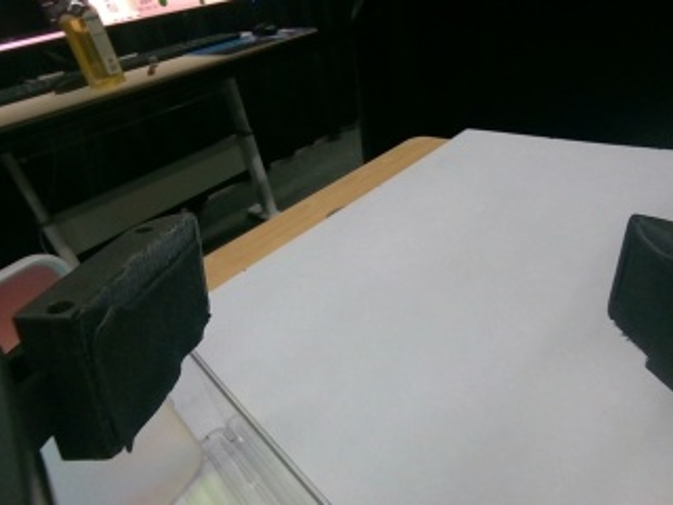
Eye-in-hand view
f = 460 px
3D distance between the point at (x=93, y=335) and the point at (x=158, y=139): 189 cm
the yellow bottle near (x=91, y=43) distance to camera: 111 cm
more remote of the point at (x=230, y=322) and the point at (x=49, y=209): the point at (x=49, y=209)
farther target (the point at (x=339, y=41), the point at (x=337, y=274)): the point at (x=339, y=41)
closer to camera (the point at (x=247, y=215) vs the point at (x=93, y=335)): the point at (x=93, y=335)
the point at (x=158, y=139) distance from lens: 179 cm
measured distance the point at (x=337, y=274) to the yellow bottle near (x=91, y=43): 103 cm
